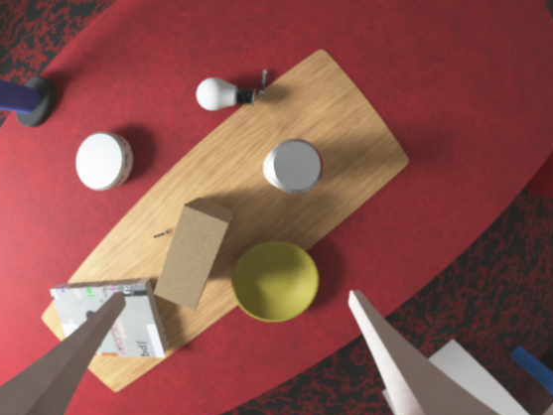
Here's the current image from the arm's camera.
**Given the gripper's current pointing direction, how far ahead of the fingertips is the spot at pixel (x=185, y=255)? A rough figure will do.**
18 centimeters

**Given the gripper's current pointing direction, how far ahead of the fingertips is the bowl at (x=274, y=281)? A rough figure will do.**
27 centimeters

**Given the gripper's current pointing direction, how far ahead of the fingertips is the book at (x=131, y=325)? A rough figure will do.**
24 centimeters

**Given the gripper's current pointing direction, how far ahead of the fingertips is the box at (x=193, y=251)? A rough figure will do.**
19 centimeters

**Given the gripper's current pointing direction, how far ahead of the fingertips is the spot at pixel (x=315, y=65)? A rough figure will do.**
32 centimeters

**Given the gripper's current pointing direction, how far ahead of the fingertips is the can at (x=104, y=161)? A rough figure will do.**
26 centimeters

